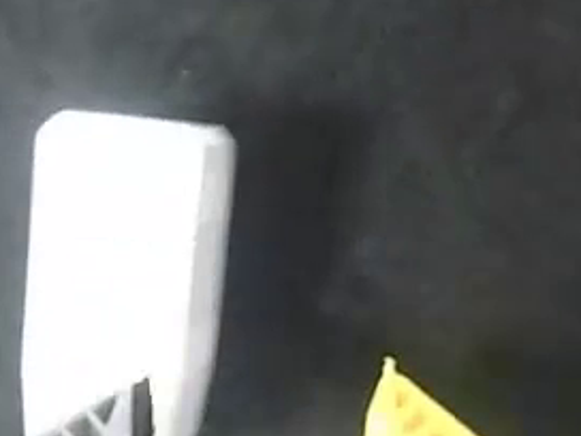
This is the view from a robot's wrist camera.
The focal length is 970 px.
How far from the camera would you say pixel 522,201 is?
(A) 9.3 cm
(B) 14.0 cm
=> (B) 14.0 cm
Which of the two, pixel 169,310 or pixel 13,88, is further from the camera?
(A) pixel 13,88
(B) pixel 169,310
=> (A) pixel 13,88
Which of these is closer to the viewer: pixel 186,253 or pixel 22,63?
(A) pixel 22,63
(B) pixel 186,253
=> (B) pixel 186,253
